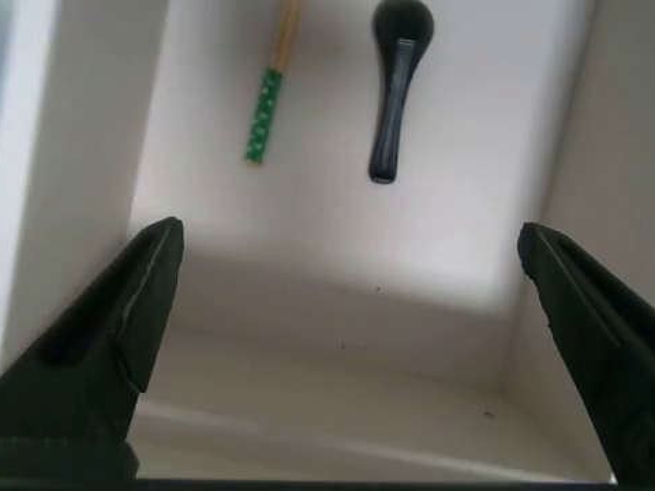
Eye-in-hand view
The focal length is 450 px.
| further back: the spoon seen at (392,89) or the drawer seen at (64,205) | the spoon |
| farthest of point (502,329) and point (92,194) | point (502,329) |
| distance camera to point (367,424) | 0.281 metres |
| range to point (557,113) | 0.357 metres |
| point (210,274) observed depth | 0.365 metres |
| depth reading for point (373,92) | 0.356 metres |
